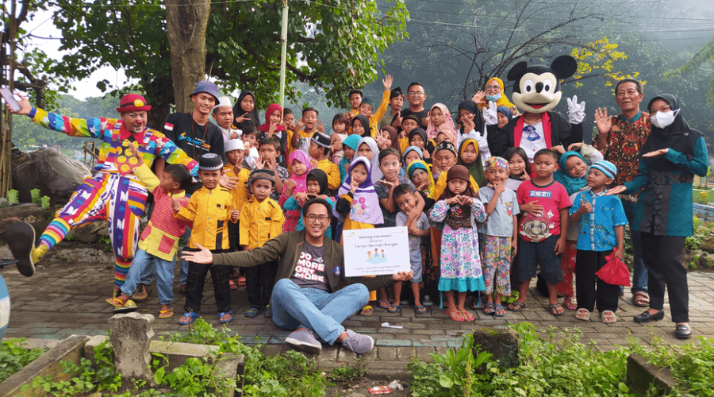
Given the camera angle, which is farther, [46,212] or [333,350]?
[46,212]

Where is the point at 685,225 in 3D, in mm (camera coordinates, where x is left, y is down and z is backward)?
(-3312, 268, -4211)

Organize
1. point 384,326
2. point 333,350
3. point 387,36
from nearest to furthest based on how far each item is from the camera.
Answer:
point 333,350
point 384,326
point 387,36

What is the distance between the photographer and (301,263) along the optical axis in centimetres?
411

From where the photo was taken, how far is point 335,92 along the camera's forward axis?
9930mm

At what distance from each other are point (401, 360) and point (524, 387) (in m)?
1.08

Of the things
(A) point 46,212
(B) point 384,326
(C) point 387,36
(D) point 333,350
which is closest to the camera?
(D) point 333,350

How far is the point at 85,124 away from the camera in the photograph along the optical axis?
465 cm

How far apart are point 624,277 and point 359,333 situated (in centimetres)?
279

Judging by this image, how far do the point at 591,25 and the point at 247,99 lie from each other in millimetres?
35409

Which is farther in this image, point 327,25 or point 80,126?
point 327,25

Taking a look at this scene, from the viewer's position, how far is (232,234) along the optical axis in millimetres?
4867

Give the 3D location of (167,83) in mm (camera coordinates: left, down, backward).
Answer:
(4395, -2663, -9711)

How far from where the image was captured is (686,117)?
32.3 m

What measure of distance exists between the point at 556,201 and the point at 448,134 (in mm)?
1511

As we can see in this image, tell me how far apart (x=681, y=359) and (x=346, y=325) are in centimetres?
279

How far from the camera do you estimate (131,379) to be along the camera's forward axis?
111 inches

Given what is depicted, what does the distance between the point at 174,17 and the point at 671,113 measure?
6.92 metres

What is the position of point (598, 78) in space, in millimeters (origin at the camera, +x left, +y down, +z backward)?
(-17921, -8916, -31016)

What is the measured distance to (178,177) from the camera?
4.58 meters

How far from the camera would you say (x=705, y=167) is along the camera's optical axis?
4125mm

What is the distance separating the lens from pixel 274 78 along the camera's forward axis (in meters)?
10.8
